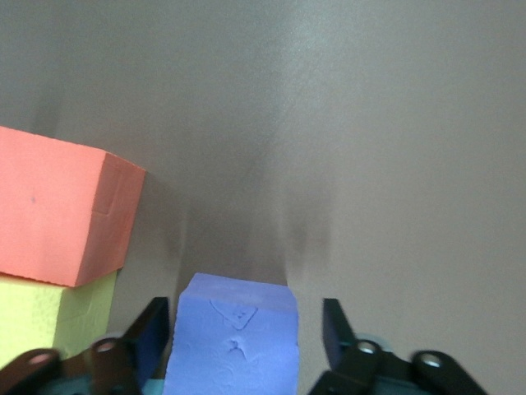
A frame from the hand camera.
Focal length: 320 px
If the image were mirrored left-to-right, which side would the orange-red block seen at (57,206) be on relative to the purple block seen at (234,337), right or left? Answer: Right.
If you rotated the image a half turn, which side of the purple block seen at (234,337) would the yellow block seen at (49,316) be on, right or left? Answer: Right.
